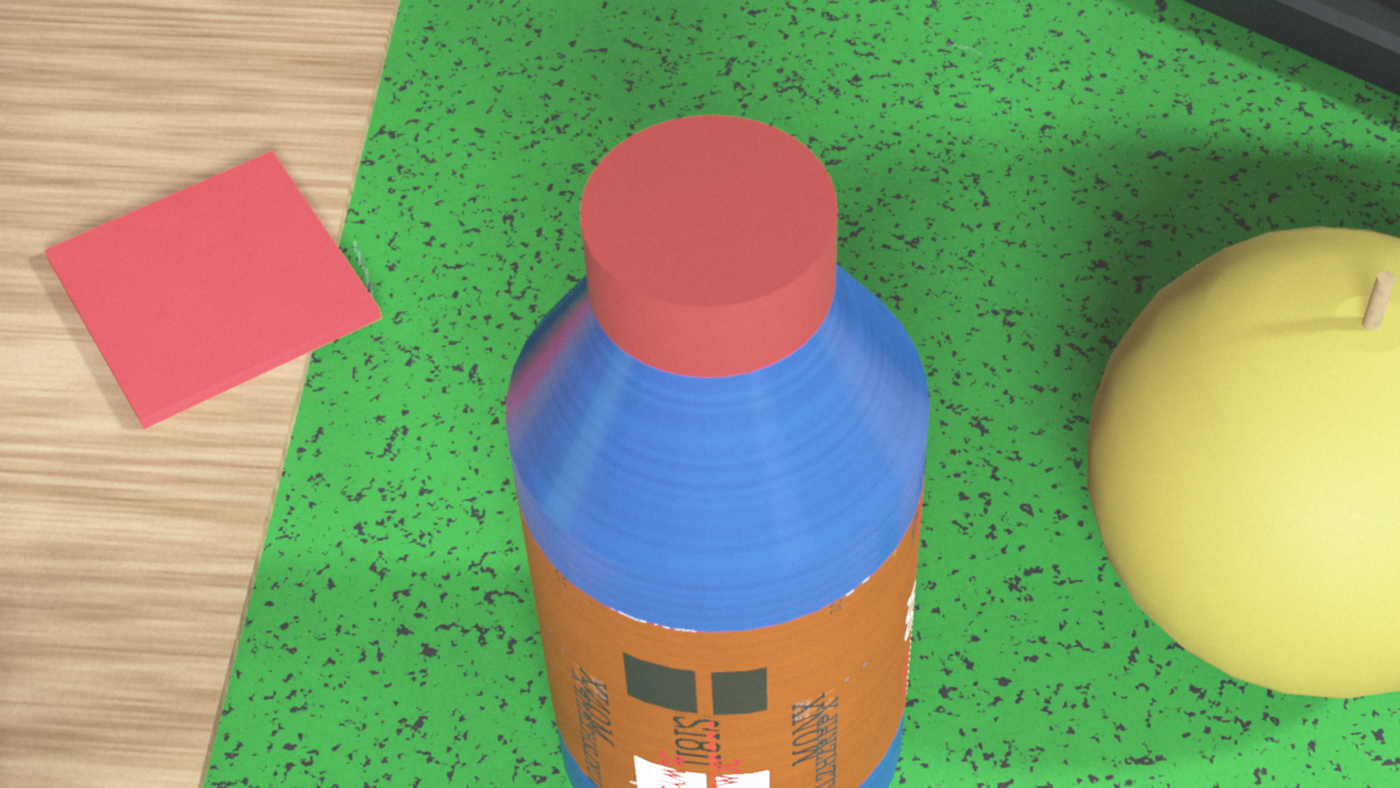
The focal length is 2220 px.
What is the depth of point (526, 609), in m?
0.370
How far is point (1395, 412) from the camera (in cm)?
30.9
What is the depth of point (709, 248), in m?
0.255
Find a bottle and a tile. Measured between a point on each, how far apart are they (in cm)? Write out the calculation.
Bottle: at (720, 477), depth ≈ 26.7 cm
Tile: at (210, 288), depth ≈ 40.8 cm
Offset in the image plane ≈ 9.7 cm
Depth offset = 40.8 - 26.7 = 14.1 cm
Distance = sqrt(offset in the image plane^2 + depth offset^2) = sqrt(9.7^2 + 14.1^2) = 17.1 cm
